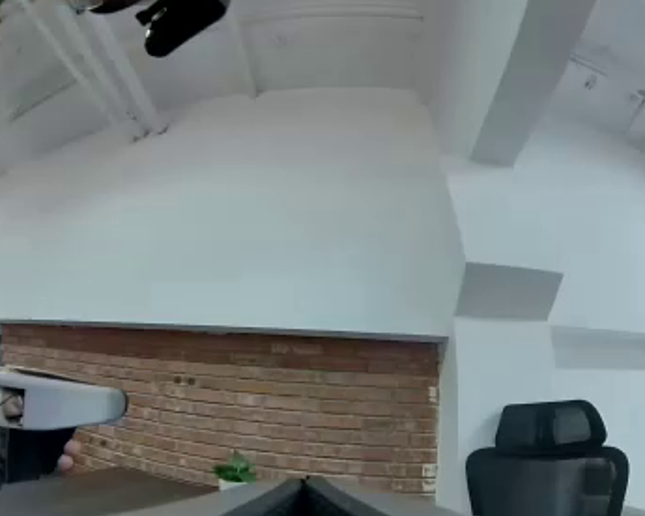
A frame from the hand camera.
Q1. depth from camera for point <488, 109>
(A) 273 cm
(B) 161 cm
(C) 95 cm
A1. C

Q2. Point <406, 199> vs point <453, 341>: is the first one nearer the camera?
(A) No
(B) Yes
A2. A

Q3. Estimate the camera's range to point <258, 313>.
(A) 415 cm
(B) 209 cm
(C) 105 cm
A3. C

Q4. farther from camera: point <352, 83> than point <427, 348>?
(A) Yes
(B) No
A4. A

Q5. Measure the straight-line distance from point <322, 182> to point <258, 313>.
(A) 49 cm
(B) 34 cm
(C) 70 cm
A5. C

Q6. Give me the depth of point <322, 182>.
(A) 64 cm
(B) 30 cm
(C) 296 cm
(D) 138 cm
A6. D

